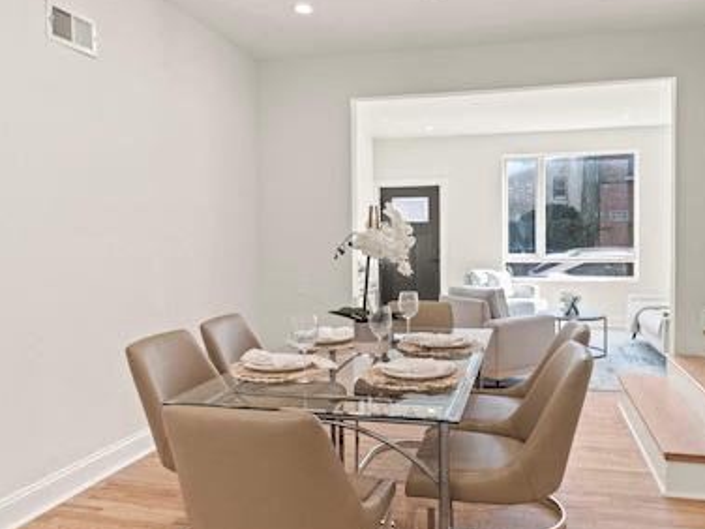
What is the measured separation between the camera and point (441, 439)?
181 centimetres

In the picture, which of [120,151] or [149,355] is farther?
[120,151]

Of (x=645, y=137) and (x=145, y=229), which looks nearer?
(x=145, y=229)

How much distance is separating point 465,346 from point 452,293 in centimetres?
311

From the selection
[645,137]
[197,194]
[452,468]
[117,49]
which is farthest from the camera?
[645,137]

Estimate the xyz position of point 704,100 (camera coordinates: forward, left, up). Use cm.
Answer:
(401, -241, 113)

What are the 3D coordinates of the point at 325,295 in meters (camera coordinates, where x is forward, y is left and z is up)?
(4.96, 0.21, -0.24)

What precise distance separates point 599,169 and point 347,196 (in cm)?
478

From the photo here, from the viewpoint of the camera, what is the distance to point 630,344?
6.75 metres

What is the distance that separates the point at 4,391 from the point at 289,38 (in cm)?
295

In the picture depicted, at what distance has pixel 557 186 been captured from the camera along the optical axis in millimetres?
8272

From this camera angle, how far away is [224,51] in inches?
177

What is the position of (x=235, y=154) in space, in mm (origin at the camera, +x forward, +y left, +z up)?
(4680, 884, 841)

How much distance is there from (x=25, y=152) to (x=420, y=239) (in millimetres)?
6346

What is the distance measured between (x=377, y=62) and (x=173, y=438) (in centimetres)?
382

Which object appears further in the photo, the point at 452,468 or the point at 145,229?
the point at 145,229

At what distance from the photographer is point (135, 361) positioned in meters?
2.28

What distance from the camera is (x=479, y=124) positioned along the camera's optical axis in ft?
24.9

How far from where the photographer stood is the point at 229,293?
15.1ft

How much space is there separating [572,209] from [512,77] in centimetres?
426

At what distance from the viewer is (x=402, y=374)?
2102mm

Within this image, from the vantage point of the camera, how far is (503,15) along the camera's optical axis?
12.8 feet

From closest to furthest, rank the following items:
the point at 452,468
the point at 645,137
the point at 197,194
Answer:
the point at 452,468 < the point at 197,194 < the point at 645,137
